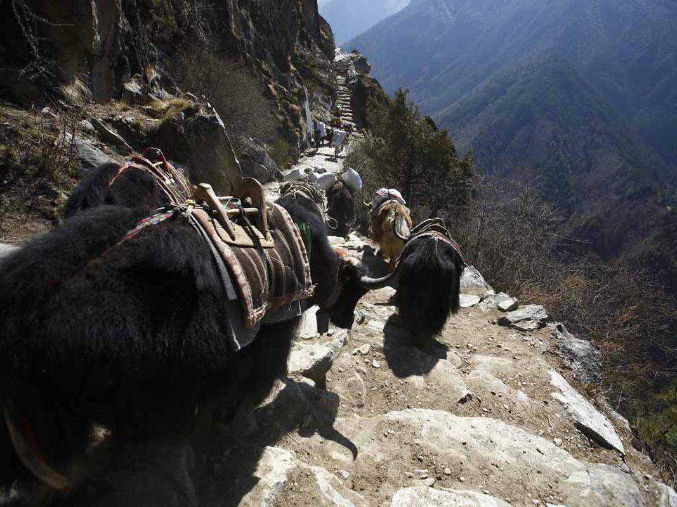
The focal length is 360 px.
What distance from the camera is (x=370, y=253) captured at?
7.47 m

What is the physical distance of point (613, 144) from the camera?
7236 cm

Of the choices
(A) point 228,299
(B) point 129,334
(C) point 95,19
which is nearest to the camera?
(B) point 129,334

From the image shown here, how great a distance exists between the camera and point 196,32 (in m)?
10.5

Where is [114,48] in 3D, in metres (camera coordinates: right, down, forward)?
(-3.75, -3.45, 6.24)

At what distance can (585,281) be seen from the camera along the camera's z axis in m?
8.34

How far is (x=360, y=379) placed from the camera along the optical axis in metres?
3.38

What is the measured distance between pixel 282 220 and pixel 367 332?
233 cm

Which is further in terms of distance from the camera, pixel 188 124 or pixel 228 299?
pixel 188 124

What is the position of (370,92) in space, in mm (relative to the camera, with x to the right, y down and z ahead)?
(2542, -12400, 27757)

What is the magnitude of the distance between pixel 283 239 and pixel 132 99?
5983 millimetres

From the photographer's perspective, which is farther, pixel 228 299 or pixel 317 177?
pixel 317 177

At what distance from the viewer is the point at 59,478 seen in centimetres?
125

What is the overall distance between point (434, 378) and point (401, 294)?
0.99m

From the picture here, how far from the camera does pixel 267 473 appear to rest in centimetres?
197

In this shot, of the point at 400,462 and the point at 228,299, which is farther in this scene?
the point at 400,462

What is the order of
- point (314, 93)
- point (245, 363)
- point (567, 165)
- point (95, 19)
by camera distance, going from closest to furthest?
1. point (245, 363)
2. point (95, 19)
3. point (314, 93)
4. point (567, 165)

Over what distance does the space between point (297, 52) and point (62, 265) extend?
24.3m

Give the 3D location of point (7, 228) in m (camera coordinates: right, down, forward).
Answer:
(-3.05, -0.23, 3.49)

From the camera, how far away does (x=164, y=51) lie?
31.2 feet

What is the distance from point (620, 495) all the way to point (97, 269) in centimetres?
328

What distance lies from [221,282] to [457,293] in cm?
332

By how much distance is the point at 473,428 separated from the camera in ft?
8.95
